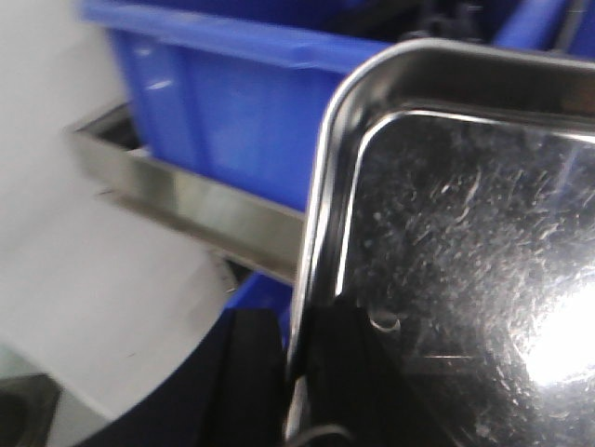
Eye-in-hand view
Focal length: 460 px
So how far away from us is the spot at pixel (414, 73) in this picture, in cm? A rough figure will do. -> 14
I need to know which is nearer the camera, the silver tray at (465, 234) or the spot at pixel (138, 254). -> silver tray at (465, 234)
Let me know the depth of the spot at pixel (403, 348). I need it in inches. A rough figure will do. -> 6
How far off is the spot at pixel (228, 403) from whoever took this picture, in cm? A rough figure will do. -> 8
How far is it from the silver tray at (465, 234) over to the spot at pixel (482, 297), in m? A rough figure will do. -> 0.02
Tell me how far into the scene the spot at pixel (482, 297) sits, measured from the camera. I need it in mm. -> 144
